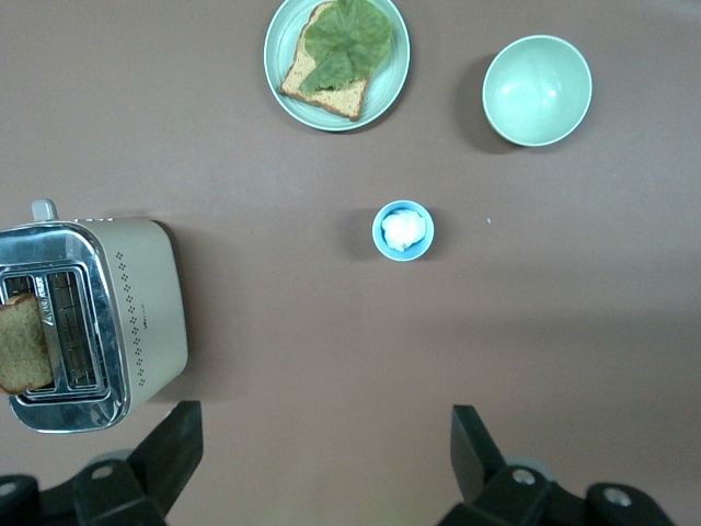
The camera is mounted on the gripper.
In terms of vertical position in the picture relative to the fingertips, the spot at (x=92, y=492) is further down.
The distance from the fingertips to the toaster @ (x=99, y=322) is 0.427 m.
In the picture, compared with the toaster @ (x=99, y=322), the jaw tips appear lower.
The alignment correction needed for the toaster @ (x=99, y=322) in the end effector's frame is 0.283 m to the left and 0.029 m down.
